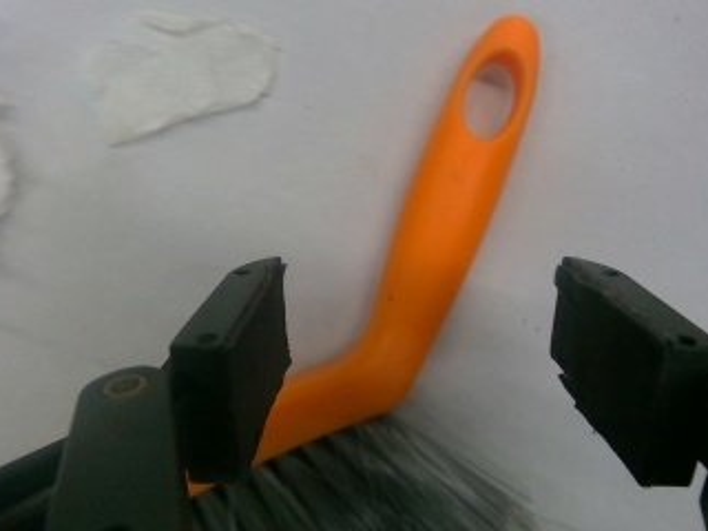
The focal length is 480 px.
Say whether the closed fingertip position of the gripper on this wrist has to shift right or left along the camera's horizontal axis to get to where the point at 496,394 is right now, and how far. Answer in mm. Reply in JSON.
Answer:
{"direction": "right", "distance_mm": 30}

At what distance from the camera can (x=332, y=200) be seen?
0.147 metres

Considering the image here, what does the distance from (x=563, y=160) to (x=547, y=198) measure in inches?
0.49

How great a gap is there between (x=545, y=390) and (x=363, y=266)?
68mm

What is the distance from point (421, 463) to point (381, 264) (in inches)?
2.44

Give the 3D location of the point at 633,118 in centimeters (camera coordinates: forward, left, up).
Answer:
(14.3, -8.6, 4.5)

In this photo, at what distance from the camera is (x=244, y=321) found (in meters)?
0.077

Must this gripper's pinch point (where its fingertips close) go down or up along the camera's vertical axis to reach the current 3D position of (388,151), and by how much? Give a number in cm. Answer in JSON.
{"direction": "up", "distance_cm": 4.1}

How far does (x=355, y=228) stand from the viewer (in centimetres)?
14.7

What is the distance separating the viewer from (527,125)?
0.144 metres

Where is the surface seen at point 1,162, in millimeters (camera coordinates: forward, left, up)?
(146, 104, 30)

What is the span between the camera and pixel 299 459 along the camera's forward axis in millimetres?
146

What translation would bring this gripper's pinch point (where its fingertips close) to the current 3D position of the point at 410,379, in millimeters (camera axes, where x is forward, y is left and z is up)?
(24, -2, -26)

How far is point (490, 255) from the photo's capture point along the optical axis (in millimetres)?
145

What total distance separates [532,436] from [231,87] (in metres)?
0.141

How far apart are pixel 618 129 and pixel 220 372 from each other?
0.137 metres

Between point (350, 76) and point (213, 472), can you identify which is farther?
point (350, 76)

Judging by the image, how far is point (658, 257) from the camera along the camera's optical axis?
0.144m

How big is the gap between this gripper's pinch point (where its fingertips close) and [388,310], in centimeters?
2.3

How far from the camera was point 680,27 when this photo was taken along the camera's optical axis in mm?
141

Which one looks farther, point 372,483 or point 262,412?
point 372,483

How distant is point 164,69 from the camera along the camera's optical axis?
146 millimetres

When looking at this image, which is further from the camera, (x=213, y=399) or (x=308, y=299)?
(x=308, y=299)

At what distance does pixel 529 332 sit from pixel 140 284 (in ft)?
0.394

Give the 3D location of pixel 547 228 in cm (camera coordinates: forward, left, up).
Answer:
(14.4, -5.9, 1.1)
